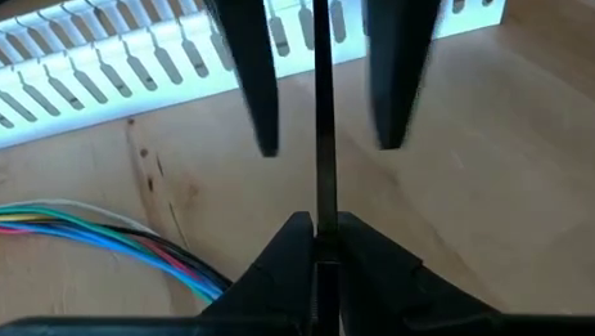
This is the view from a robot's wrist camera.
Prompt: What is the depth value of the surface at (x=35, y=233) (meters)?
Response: 0.193 meters.

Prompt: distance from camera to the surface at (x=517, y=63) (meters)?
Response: Close to 0.189 meters.

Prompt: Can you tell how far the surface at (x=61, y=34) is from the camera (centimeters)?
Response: Roughly 23.1 centimeters.

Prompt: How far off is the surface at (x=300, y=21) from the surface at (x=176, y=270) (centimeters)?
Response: It's about 12.1 centimeters.

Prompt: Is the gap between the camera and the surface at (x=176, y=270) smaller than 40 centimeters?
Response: yes

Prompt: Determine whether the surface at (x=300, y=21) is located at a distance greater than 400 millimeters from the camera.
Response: no

